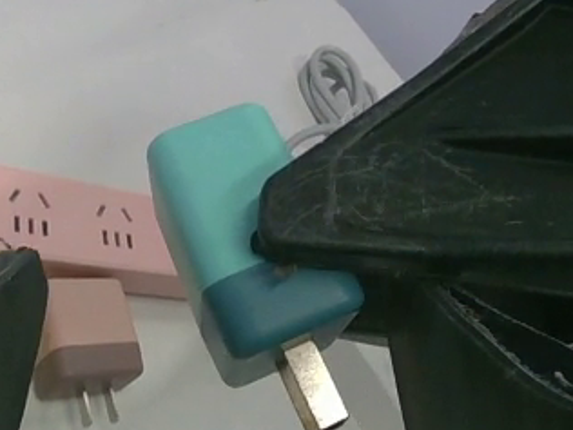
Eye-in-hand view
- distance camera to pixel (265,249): 118mm
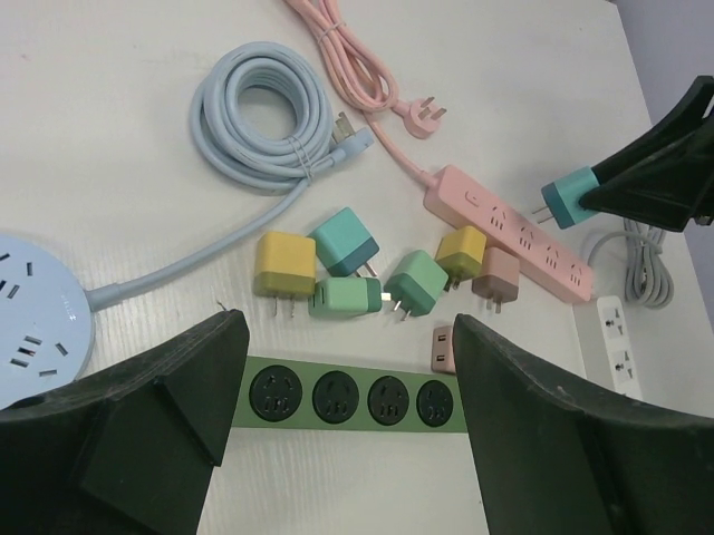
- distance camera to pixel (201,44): 348mm
